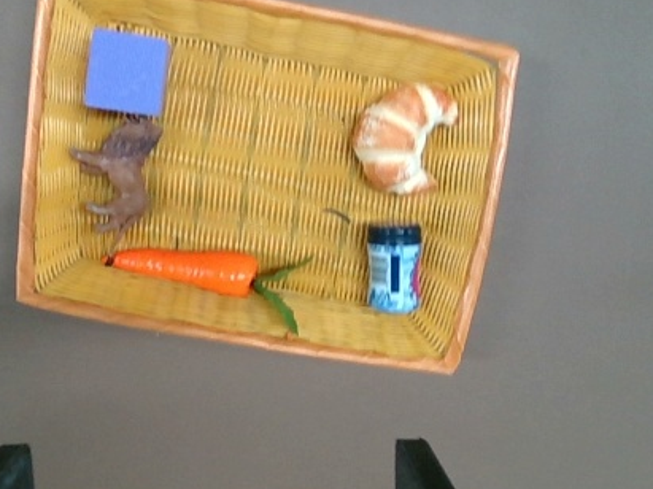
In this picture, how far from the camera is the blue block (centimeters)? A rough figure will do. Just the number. 49
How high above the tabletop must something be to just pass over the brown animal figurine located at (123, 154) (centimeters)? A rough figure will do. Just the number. 3
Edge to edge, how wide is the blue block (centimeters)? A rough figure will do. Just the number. 6
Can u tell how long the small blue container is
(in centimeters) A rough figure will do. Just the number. 8
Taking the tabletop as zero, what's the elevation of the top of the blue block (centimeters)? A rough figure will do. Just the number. 7
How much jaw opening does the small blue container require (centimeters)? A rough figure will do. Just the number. 4
